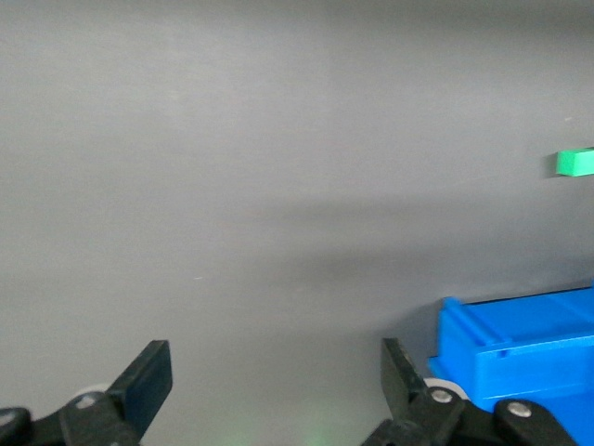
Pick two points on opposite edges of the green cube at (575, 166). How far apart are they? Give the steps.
True span ≈ 3.9 cm
Edge pixels: (575, 150), (575, 176)
Apparent span = 176 − 150 = 26 px
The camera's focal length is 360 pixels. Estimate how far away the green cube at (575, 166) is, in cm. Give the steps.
Distance = focal length × true span ÷ apparent span = 360 × 3.9 ÷ 26 = 54.0 cm
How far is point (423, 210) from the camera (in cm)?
56.0
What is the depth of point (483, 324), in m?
0.53
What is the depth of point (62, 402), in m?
0.60
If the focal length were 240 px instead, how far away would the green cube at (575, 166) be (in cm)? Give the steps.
Distance = focal length × true span ÷ apparent span = 240 × 3.9 ÷ 26 = 36.0 cm
